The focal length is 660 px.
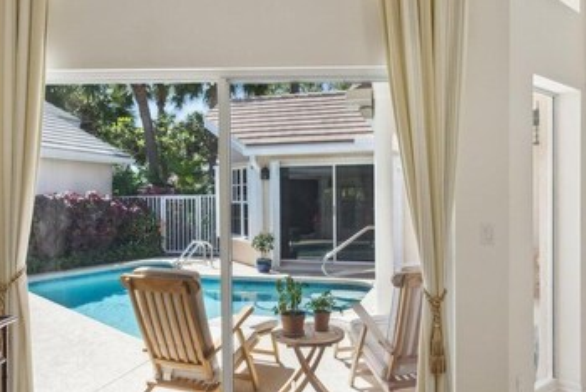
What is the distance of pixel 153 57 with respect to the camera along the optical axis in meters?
3.60

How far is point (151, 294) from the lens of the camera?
376 centimetres

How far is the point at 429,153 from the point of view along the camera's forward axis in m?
3.50

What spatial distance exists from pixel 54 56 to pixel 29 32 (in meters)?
0.20

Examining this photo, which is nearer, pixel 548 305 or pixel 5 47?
pixel 5 47

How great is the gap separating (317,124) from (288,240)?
68 cm

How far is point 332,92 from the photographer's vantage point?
3748 millimetres

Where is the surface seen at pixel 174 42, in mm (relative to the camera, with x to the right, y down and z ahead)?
(-647, -841, 3601)

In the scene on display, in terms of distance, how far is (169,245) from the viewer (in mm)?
3772

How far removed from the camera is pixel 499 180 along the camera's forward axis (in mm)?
3595

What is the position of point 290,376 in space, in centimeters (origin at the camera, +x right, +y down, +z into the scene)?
(-1, 103, 386)

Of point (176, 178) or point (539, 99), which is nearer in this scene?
point (176, 178)

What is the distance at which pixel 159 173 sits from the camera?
3.75 m

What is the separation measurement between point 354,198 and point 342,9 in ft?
3.48

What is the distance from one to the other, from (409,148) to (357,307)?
0.99 m

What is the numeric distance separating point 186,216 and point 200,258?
0.25 meters

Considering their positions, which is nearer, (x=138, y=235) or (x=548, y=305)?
(x=138, y=235)

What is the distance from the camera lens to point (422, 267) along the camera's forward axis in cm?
357

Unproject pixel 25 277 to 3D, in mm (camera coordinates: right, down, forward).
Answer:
(-1421, 429, 3563)

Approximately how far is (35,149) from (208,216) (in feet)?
3.24

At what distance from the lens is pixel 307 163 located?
12.5ft
